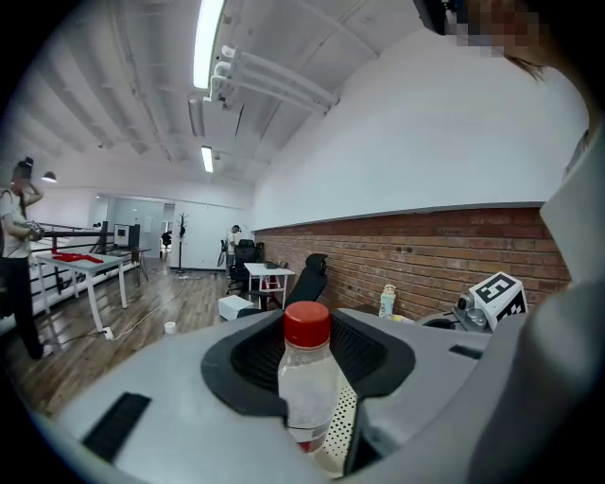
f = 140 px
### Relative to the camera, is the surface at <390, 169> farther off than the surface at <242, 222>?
No

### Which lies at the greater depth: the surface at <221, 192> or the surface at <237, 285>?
The surface at <221, 192>

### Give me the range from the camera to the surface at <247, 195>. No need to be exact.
465 centimeters

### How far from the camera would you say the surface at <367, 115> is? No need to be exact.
93 centimeters

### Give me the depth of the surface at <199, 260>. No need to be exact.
387 centimeters

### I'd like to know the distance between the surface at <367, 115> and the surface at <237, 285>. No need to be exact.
383 centimeters

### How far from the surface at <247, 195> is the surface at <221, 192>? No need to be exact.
86 centimeters

